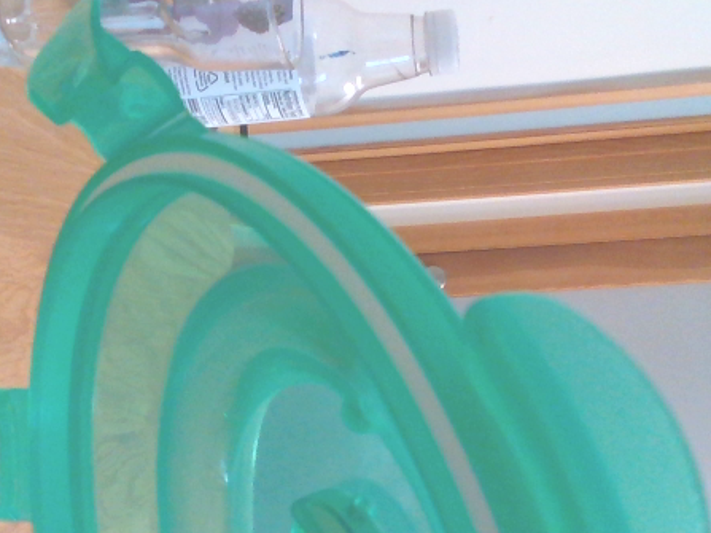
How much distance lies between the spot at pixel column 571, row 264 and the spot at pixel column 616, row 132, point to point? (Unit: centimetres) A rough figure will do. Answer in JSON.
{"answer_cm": 37}
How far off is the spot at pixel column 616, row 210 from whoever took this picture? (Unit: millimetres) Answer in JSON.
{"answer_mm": 2177}
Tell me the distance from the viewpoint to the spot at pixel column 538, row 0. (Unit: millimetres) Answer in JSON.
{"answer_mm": 909}
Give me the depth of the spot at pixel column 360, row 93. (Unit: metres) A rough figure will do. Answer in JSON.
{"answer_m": 0.53}
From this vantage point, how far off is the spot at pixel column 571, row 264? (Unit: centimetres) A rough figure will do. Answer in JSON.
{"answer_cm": 223}
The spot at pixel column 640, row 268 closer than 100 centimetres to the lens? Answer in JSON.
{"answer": false}
